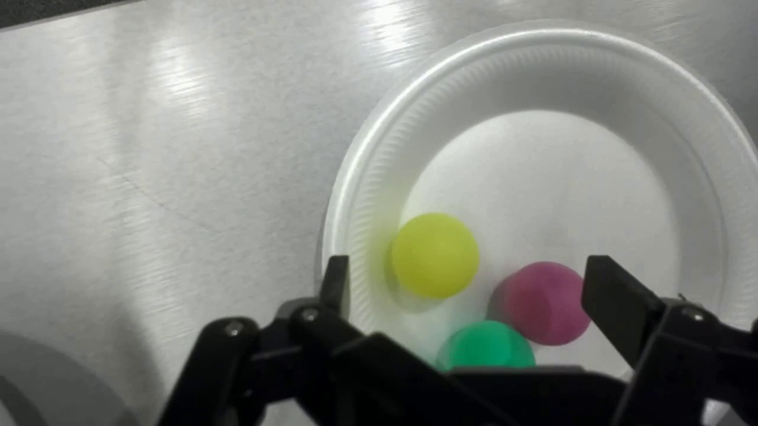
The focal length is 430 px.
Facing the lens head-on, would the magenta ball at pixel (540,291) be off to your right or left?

left

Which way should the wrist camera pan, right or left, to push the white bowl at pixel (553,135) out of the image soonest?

left

